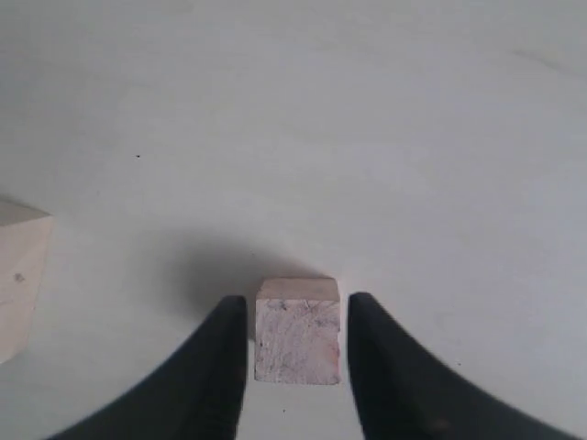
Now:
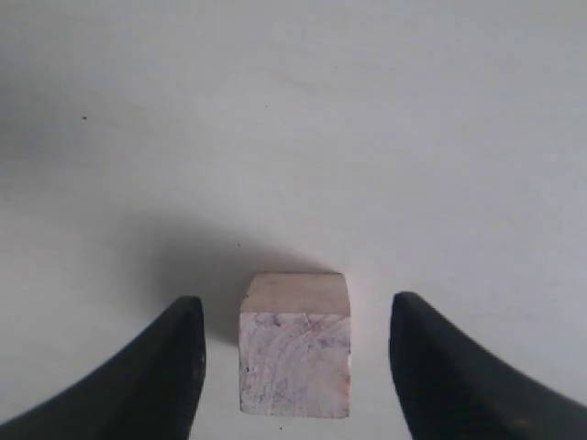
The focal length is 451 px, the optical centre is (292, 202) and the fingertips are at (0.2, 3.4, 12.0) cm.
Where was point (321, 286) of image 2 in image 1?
[317, 285]
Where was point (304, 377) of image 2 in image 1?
[304, 350]
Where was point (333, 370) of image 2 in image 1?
[326, 345]
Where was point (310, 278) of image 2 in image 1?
[308, 280]
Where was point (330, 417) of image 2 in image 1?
[324, 384]
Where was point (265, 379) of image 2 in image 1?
[274, 353]
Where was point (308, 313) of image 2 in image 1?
[308, 299]
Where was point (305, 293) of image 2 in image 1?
[305, 288]
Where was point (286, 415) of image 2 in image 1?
[290, 382]
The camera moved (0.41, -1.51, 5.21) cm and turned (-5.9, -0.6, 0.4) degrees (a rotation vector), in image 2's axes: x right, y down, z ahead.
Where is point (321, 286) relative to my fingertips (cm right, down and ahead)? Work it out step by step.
In image 1: (317, 285)
Lens distortion: small
Without the rotation = (317, 285) rotated by (5.9, 0.6, -0.4) degrees = (322, 238)
Parallax in y = 238 - 286 = -48 px
Pixels from centre = 238 - 202 = 36 px
Depth = (focal length * move down - pixels from centre * move ahead) / parallax = (451 * (-1.51) - 36 * 5.21) / (-48) = (-681.01 - 187.56) / (-48) = -868.57 / (-48) = 18.1 cm
Right of the camera = (x - centre x) * depth / focal length = (321 - 292) * 18.1 / 451 = 1.2 cm
Down from the camera = (y - centre y) * depth / focal length = (286 - 202) * 18.1 / 451 = 3.4 cm
From the fingertips = (right, down, depth) - fingertips = (1.2, 3.4, 18.1) - (0.2, 3.4, 12.0) = (1.0, 0.0, 6.1) cm
Would closing now pinch that exact spot? no
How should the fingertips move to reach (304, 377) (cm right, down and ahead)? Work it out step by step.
In image 1: (304, 350)
Lens distortion: small
Without the rotation = (304, 350) rotated by (5.9, 0.6, -0.4) degrees = (309, 300)
Parallax in y = 300 - 377 = -77 px
Pixels from centre = 300 - 202 = 98 px
Depth = (focal length * move down - pixels from centre * move ahead) / parallax = (451 * (-1.51) - 98 * 5.21) / (-77) = (-681.01 - 510.58) / (-77) = -1191.59 / (-77) = 15.5 cm
Right of the camera = (x - centre x) * depth / focal length = (304 - 292) * 15.5 / 451 = 0.4 cm
Down from the camera = (y - centre y) * depth / focal length = (377 - 202) * 15.5 / 451 = 6.0 cm
From the fingertips = (right, down, depth) - fingertips = (0.4, 6.0, 15.5) - (0.2, 3.4, 12.0) = (0.2, 2.6, 3.5) cm
Would closing now pinch that exact spot? no
